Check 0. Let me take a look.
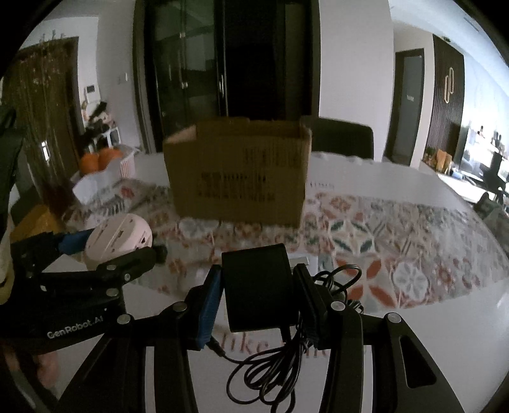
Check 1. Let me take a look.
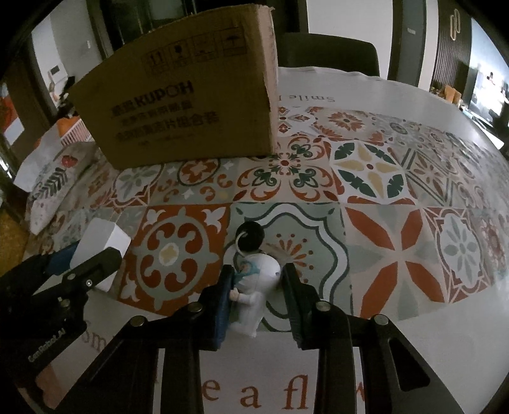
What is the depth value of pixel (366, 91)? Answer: 11.8in
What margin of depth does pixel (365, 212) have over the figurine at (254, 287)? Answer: 1.8in
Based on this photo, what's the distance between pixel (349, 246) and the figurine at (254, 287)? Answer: 3.1in
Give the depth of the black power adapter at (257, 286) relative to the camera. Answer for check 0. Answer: 4.3in
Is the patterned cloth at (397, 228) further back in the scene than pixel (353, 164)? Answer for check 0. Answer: no
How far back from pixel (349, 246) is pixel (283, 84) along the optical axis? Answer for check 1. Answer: 7.7in
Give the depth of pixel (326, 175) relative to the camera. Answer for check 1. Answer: 6.8in
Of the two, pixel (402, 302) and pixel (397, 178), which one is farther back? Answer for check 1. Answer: pixel (397, 178)
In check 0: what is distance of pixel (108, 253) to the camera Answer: 4.3in
